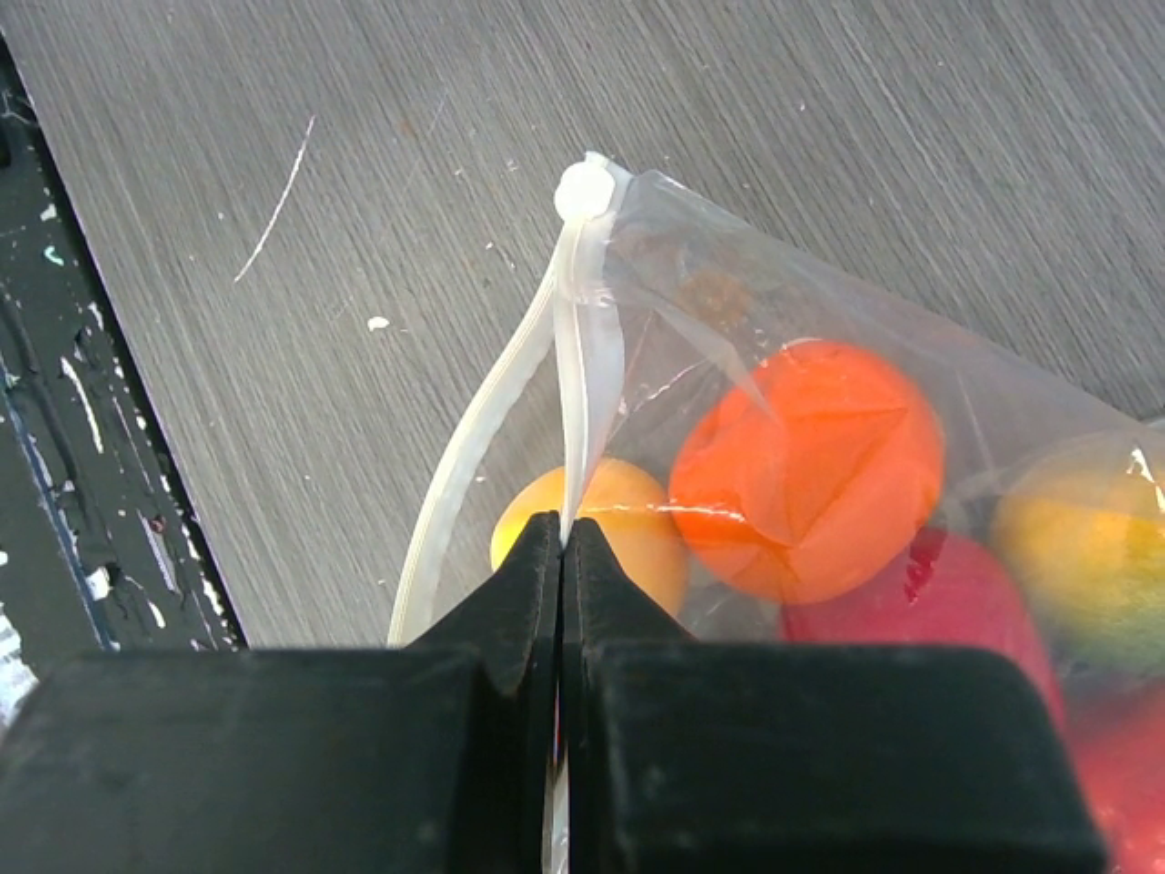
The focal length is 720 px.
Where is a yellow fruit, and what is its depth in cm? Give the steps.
Location: (1078, 532)
Endpoints: (1078, 445), (1078, 654)
Size in the image = 654 - 445 = 209 px
Actual size: about 7.1 cm
Distance from the camera = focal length * actual size / size in the image = 720 * 7.1 / 209 = 24.5 cm
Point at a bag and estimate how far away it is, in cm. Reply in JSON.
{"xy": [810, 463], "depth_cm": 19.7}
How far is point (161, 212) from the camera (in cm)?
32.5
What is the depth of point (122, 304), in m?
0.328
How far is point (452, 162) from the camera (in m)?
0.296
